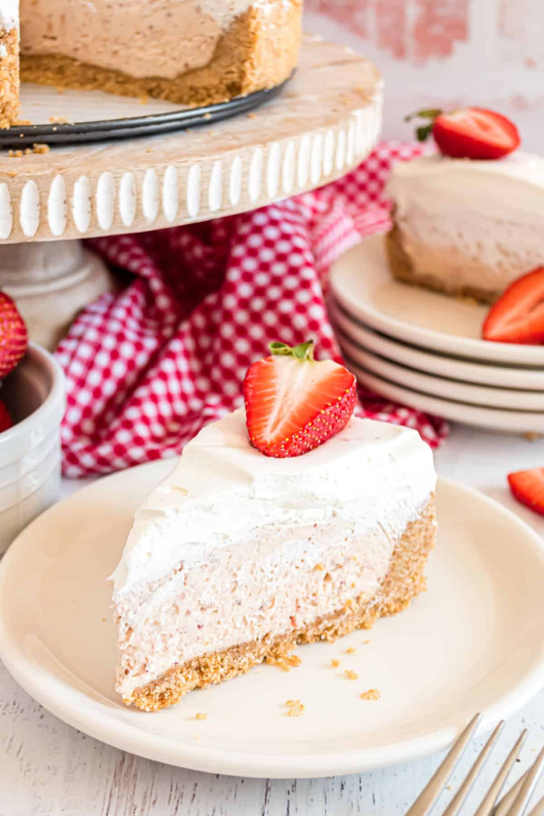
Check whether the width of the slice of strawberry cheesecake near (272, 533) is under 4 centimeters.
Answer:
no
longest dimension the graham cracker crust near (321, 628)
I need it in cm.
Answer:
Looks like 11.9 centimeters.
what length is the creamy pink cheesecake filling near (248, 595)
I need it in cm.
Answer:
Probably 10.3 centimeters.
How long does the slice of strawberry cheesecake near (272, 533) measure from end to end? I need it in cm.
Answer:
Around 13.0 centimeters, longest side.
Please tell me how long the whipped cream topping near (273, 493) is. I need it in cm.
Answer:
It comes to about 10.5 centimeters.
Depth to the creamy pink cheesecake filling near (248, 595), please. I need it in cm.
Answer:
Roughly 51.7 centimeters from the viewpoint.
